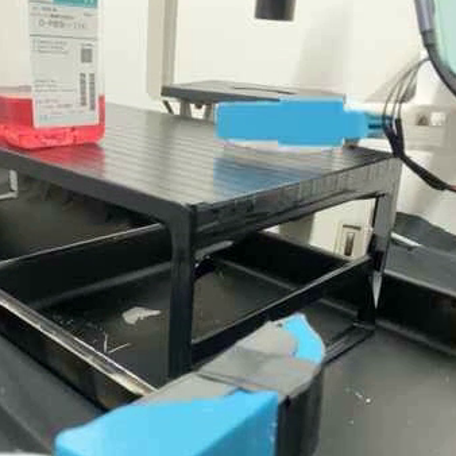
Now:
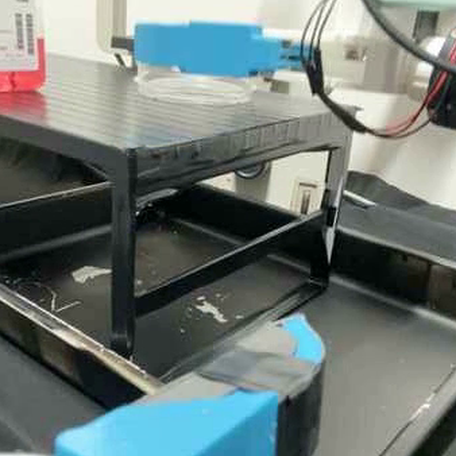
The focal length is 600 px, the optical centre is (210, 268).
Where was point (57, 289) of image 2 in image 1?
[108, 330]
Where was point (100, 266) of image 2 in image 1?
[150, 307]
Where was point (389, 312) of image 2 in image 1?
[440, 358]
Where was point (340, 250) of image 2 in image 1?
[387, 294]
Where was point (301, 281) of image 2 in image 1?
[348, 324]
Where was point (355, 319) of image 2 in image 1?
[404, 365]
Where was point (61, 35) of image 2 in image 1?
[110, 82]
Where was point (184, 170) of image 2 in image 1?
[240, 223]
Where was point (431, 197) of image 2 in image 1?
out of view
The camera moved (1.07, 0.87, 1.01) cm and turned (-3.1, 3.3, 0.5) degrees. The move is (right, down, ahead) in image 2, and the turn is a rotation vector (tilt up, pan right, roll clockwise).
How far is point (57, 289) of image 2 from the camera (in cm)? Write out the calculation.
Same point in image 1: (108, 330)
Lens distortion: small
Without the rotation = (108, 330) rotated by (3.1, -3.3, -0.5) degrees = (73, 299)
Parallax in x = 73 − 57 = 16 px
Pixels from centre = 73 − 210 = -137 px
Depth = (focal length × move right − pixels from centre × move ahead) / parallax = (600 × 1.07 − (-137) × 1.01) / 16 = (642 − (-138.37)) / 16 = 780.37 / 16 = 48.8 cm
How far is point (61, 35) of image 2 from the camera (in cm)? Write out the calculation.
Same point in image 1: (110, 82)
Lens distortion: small
Without the rotation = (110, 82) rotated by (3.1, -3.3, -0.5) degrees = (70, 44)
Parallax in x = 70 − 61 = 9 px, too small to triangulate
Depth ≈ 103.2 cm
